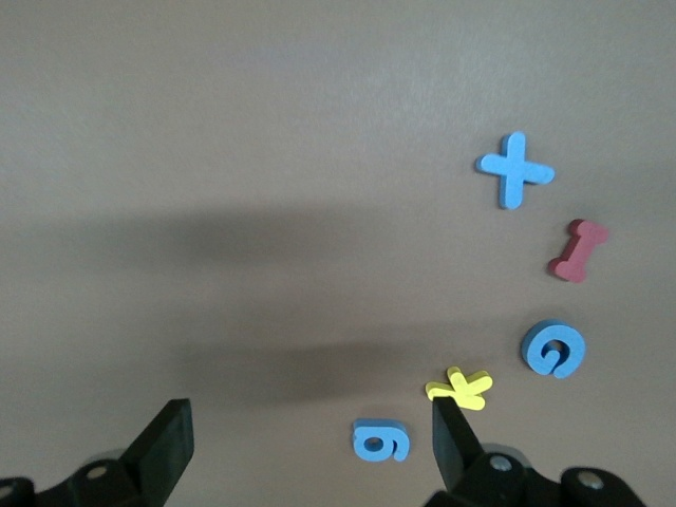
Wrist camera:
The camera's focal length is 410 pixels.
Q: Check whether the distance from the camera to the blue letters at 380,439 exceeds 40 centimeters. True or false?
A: False.
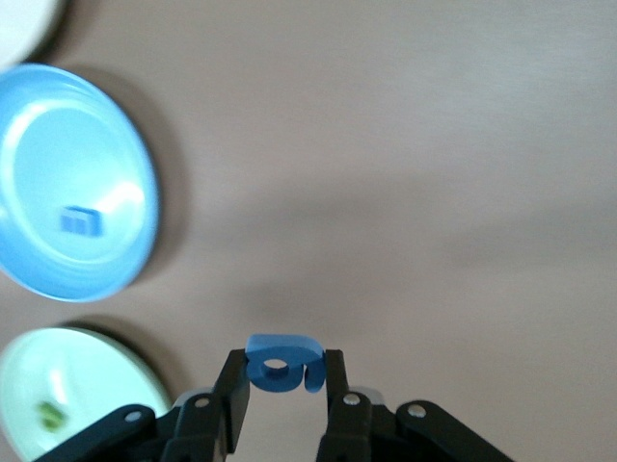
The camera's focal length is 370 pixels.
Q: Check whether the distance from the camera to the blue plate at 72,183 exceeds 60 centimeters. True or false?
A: False.
